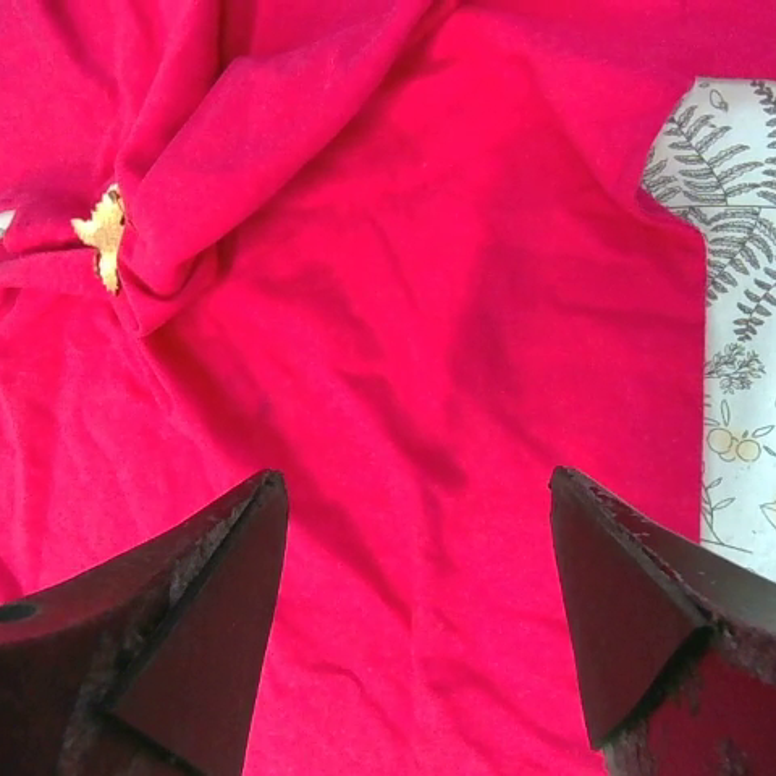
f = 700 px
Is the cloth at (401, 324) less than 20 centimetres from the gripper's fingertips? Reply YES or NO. YES
